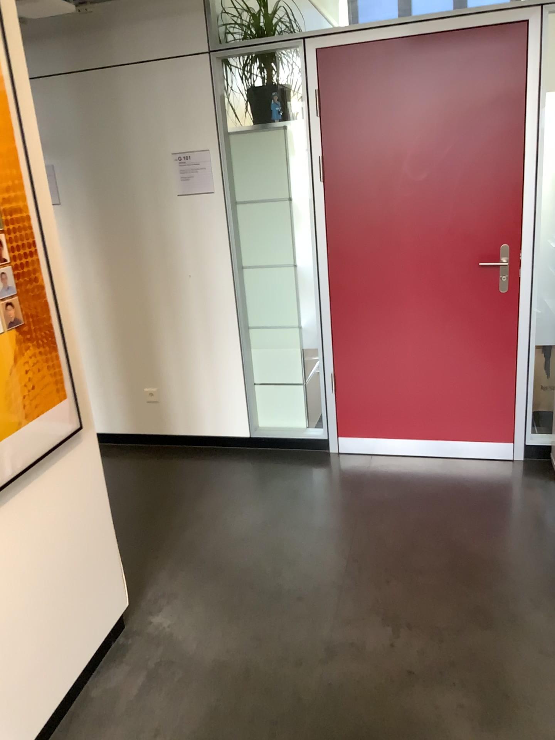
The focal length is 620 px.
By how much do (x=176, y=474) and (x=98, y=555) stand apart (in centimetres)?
135

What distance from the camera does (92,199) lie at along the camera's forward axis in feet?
11.3

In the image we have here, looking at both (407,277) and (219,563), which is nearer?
(219,563)

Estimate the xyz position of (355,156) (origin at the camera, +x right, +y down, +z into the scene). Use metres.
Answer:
(0.39, -1.01, 3.03)

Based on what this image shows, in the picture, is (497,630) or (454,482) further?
(454,482)

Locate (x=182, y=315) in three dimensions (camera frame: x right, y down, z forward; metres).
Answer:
(-0.54, -0.27, 3.54)

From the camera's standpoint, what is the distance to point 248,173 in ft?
10.9

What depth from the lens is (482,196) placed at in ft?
9.66

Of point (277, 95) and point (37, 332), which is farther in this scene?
point (277, 95)

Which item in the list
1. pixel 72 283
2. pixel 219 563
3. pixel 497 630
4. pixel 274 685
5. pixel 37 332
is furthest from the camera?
pixel 72 283

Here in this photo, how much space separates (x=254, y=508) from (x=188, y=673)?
1.05m

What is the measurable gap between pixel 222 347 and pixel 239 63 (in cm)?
155

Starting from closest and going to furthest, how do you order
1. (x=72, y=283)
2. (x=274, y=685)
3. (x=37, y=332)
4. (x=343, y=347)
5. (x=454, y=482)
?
1. (x=37, y=332)
2. (x=274, y=685)
3. (x=454, y=482)
4. (x=343, y=347)
5. (x=72, y=283)

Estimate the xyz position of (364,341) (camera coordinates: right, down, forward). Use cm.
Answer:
(47, -11, 331)

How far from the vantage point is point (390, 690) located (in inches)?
76.3

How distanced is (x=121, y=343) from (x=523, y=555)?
2.45 meters

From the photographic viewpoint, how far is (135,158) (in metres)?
3.31

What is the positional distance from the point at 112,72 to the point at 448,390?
242 centimetres

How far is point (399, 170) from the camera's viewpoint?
3002 mm

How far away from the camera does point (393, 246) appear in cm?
312

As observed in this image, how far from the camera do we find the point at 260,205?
334 centimetres

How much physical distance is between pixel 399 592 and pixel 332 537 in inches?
17.8

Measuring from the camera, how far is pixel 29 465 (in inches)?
68.7
